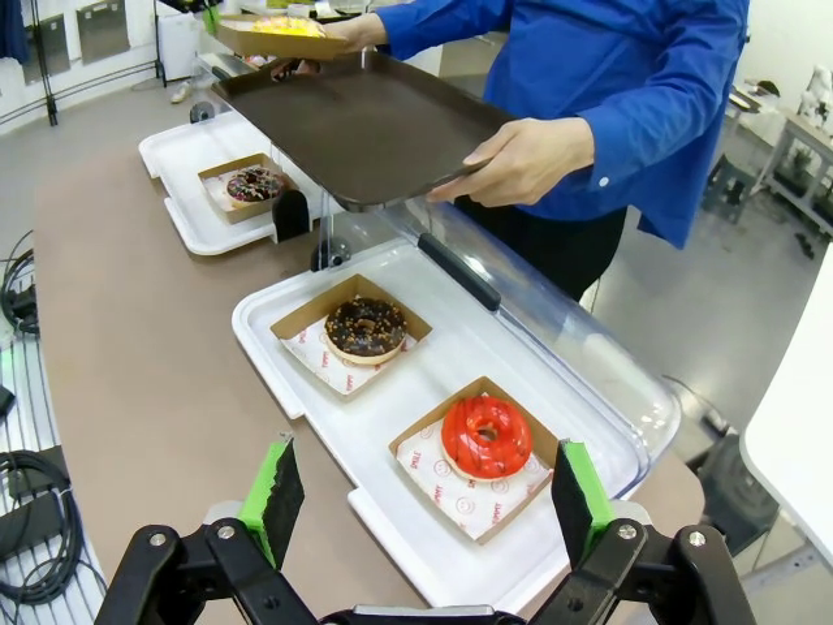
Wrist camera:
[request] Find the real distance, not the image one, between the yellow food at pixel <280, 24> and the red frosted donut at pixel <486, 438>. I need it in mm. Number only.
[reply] 531
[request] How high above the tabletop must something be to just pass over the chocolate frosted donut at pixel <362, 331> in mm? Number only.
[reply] 26
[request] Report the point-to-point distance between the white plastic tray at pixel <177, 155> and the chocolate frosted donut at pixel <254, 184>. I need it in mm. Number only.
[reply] 262
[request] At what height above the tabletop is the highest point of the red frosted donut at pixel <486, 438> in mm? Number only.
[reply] 38
